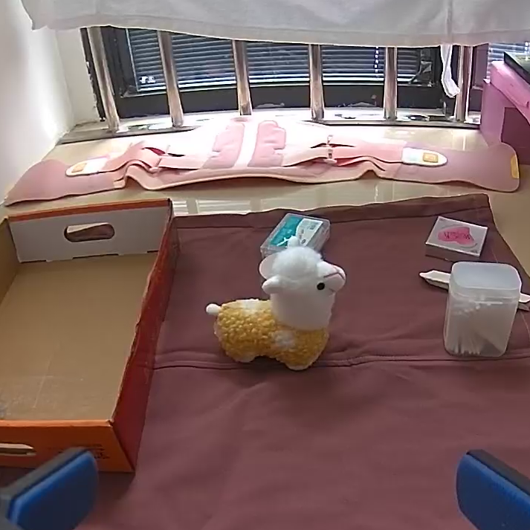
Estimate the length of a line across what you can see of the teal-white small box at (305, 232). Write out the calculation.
Physical size ~ 7.3 cm
Opposite edges: (268, 236), (328, 230)
Apparent size = sqrt((328 - 268)**2 + (236 - 230)**2) = 60 px
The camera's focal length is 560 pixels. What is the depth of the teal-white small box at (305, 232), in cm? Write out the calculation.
Distance from the camera = focal length * physical size / apparent size = 560 * 7.3 / 60 = 68.1 cm
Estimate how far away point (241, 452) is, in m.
0.454
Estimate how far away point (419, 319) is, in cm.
55.8
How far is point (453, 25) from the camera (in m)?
0.753
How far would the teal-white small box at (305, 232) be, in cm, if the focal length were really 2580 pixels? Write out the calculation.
Distance from the camera = focal length * physical size / apparent size = 2580 * 7.3 / 60 = 313.9 cm
